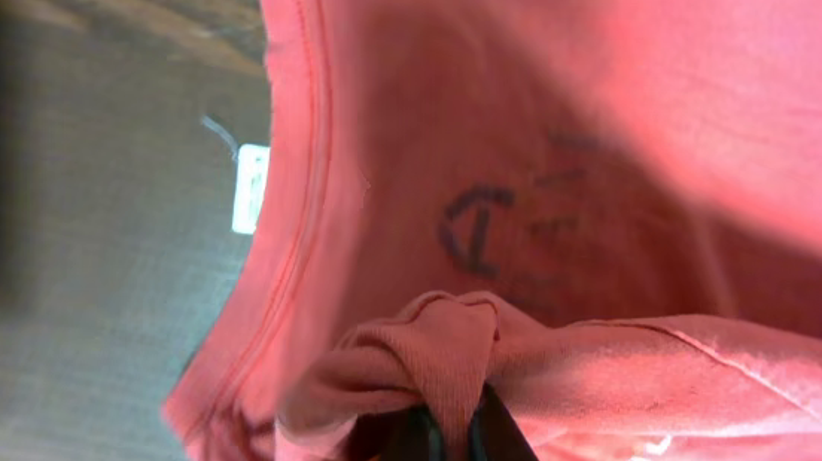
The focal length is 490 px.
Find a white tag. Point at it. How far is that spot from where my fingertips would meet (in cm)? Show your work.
Where the fingertips would meet: pixel (450, 409), depth: about 9.5 cm
White tag: pixel (252, 153), depth: about 18.0 cm
Forward = object depth - fingertip depth = 18.0 - 9.5 = 8.5 cm
Right of the fingertips: about -7.5 cm
Down from the fingertips: about -6.5 cm
Straight-line distance = sqrt(forward^2 + right^2 + down^2) = sqrt(8.5^2 + (-7.5)^2 + (-6.5)^2) = 13.1 cm
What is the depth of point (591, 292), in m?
0.20
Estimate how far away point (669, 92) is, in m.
0.19
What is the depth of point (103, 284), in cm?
18.1
